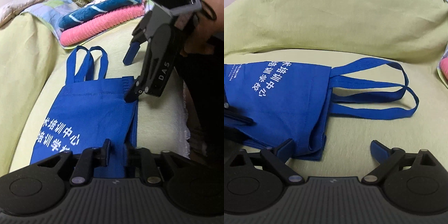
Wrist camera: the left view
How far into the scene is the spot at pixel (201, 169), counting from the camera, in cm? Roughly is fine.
6

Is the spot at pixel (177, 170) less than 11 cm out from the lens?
Yes.

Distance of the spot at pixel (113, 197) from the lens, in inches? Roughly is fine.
2

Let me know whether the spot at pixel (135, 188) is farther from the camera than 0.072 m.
No.

